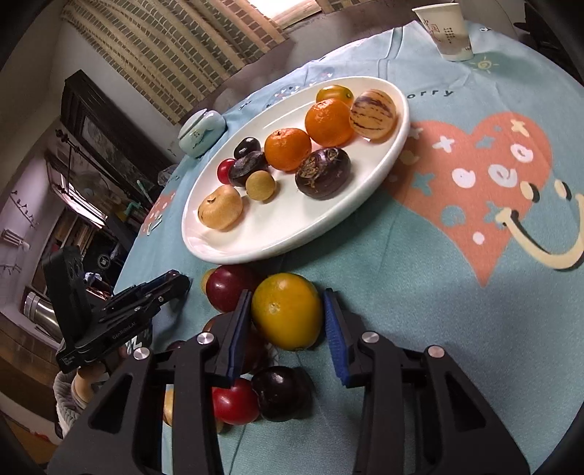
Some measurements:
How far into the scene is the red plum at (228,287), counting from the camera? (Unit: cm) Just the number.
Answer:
13.7
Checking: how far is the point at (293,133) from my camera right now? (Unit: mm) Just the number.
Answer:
184
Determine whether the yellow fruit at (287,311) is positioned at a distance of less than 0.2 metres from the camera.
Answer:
Yep.
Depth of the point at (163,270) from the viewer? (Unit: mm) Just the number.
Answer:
284
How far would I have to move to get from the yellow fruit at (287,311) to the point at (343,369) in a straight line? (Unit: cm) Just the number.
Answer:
4.2
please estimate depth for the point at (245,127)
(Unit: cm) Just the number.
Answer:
29.4
